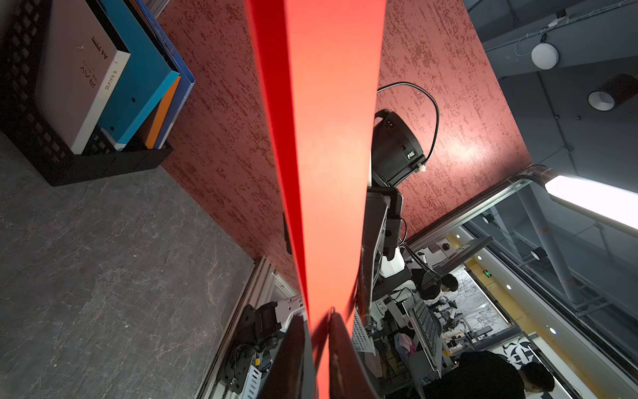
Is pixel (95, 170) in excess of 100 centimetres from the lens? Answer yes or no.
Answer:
no
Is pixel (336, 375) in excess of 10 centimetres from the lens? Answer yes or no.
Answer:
no
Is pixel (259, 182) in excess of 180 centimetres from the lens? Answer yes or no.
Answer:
no
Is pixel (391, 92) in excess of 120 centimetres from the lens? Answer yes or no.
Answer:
no
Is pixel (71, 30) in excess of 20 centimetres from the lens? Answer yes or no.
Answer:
yes
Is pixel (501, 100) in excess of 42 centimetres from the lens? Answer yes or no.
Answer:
yes
